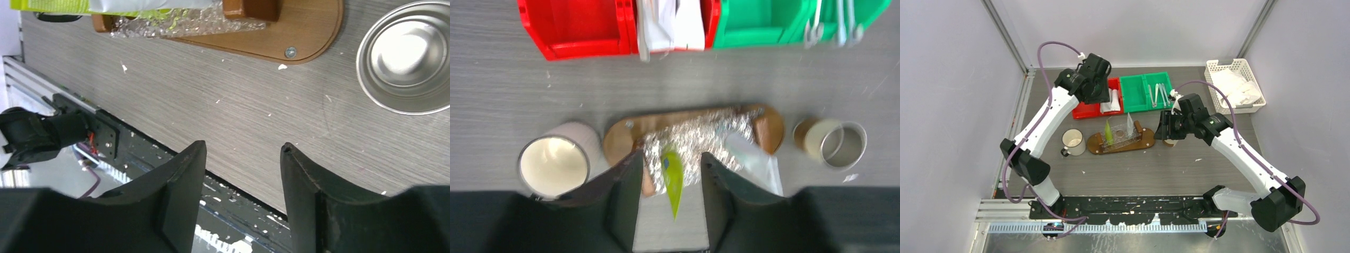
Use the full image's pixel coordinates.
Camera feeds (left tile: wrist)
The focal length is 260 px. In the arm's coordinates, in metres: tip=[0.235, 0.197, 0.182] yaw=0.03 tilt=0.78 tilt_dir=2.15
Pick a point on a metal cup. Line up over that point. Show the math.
Metal cup: at (423, 56)
Spot straight below the gripper: (310, 100)
Gap right in the image: about 0.106 m
Gap up in the image: about 0.052 m
Image right, in the arm's axes = (cos(yaw), sin(yaw)) = (cos(0.03), sin(0.03)) = (1.000, 0.030)
Image up, in the arm's axes = (-sin(yaw), cos(yaw)) = (-0.030, 1.000)
Move = gap right * image right + gap up * image up = 0.106 * (1.000, 0.030) + 0.052 * (-0.030, 1.000) = (0.104, 0.055) m
Target = tip + move = (0.235, 0.197) + (0.104, 0.055) = (0.339, 0.252) m
Length of the move = sqrt(0.104^2 + 0.055^2) = 0.118 m
Lined up to begin with (within 0.02 m)? 0.118 >= 0.02, so no
